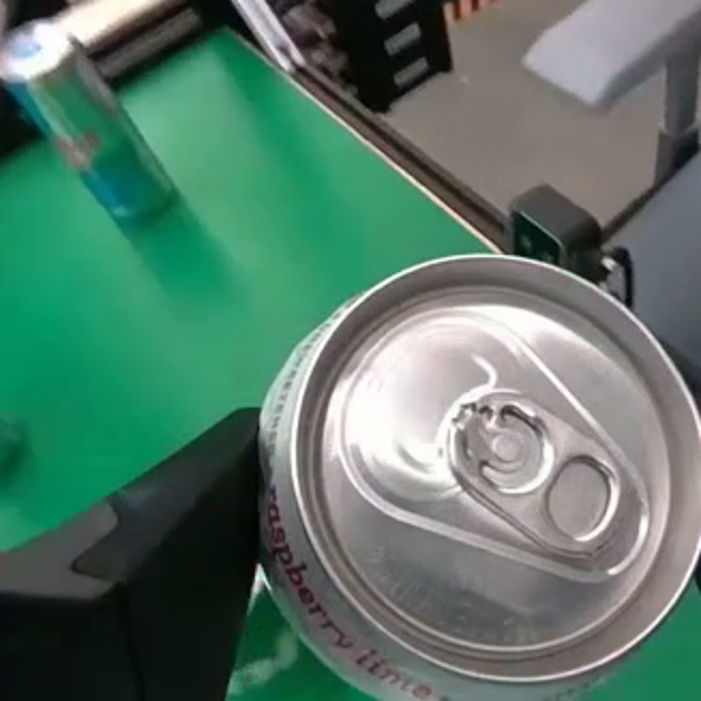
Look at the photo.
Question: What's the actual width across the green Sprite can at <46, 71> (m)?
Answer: 0.050

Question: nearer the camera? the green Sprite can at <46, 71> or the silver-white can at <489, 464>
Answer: silver-white can

